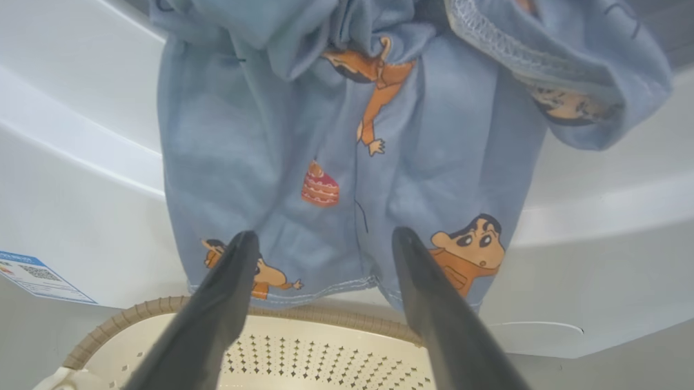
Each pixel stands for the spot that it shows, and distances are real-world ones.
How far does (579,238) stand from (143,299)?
1.028 ft

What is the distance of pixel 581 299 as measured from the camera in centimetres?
21.2

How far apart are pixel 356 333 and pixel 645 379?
1.363 ft

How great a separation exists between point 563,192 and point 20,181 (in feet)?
0.93

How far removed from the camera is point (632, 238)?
0.588 ft

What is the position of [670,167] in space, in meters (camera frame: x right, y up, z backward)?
(0.148, 0.012, -0.153)

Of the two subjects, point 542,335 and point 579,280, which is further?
point 542,335

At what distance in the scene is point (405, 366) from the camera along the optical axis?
269 millimetres

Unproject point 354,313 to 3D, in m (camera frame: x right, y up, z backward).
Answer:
(0.005, -0.091, -0.265)

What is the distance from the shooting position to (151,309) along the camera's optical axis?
25.3 cm

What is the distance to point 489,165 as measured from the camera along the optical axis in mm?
139

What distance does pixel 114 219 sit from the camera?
187mm

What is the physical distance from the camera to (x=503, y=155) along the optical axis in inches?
5.42

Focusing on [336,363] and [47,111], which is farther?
[336,363]

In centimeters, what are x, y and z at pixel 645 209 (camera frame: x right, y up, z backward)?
(14.8, -0.7, -16.8)

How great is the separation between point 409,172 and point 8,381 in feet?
1.44

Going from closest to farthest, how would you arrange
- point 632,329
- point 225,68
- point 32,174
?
point 225,68, point 32,174, point 632,329

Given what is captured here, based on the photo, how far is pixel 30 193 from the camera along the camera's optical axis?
17.4 cm

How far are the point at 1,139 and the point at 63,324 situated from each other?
282 mm

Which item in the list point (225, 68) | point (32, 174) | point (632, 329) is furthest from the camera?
point (632, 329)

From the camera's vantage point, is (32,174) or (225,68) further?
(32,174)

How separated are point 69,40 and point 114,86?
0.076 feet

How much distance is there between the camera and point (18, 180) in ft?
0.55
